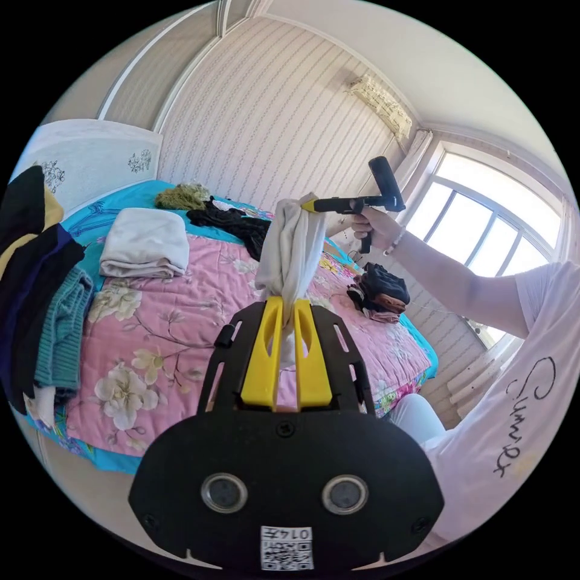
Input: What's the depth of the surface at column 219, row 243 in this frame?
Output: 79.3 cm.
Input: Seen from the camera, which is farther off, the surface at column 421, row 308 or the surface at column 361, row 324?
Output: The surface at column 421, row 308.
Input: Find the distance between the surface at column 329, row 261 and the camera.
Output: 141.5 cm.
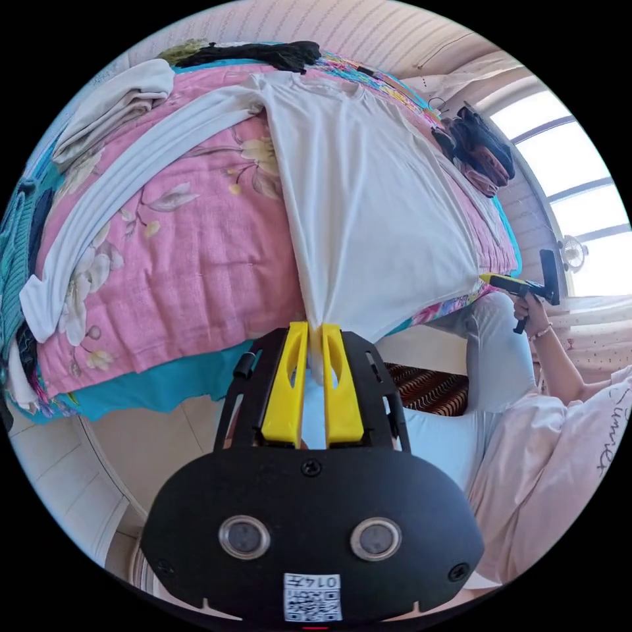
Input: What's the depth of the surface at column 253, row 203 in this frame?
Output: 17.6 cm.
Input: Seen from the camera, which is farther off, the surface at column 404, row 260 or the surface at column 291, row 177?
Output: The surface at column 404, row 260.
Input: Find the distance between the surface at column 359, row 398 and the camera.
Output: 7.3 cm.
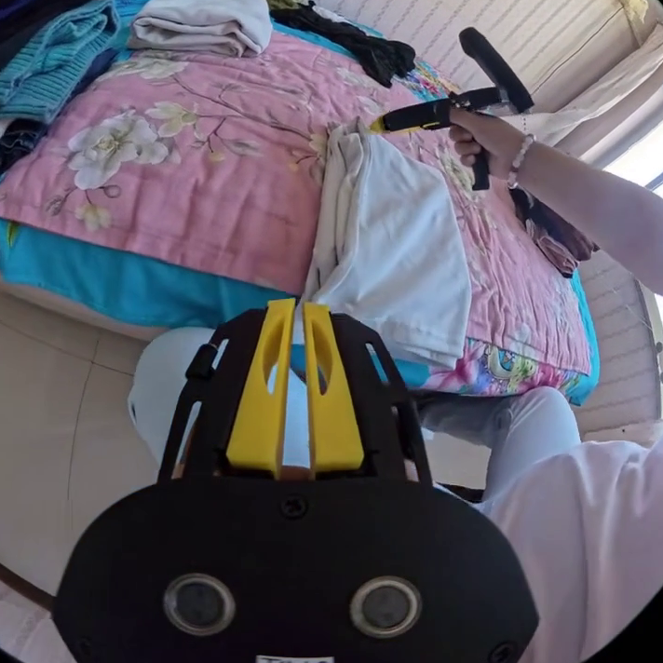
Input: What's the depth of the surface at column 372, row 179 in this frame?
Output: 34.4 cm.
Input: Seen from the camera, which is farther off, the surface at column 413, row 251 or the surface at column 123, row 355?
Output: The surface at column 123, row 355.
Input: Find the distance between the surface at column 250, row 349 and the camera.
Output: 9.0 cm.
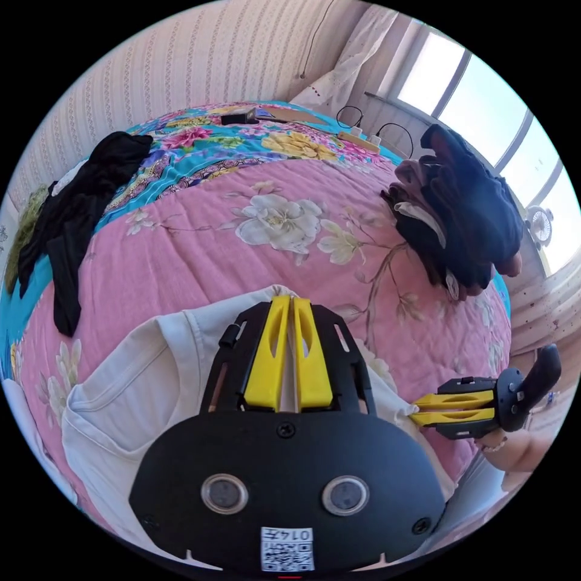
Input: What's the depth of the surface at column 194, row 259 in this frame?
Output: 17.8 cm.
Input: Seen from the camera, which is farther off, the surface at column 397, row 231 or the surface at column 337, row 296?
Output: The surface at column 397, row 231.
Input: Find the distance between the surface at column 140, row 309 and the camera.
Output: 14.5 cm.
